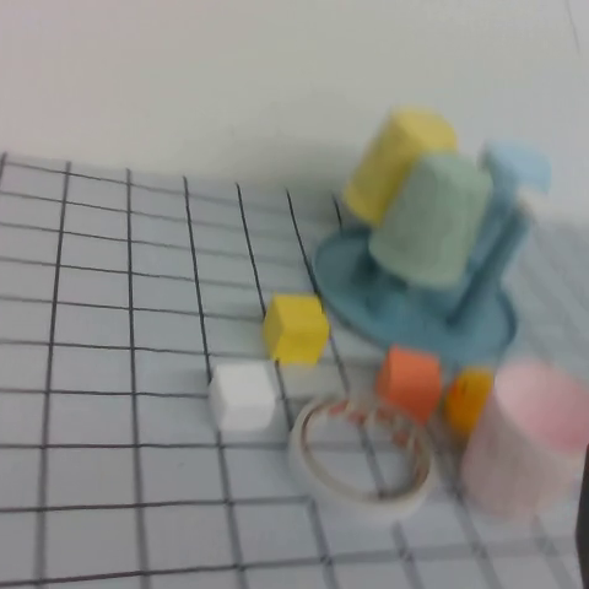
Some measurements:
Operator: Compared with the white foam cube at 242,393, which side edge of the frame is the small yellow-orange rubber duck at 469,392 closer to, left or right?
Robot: right
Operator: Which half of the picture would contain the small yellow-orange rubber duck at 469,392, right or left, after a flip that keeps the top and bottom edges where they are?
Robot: left
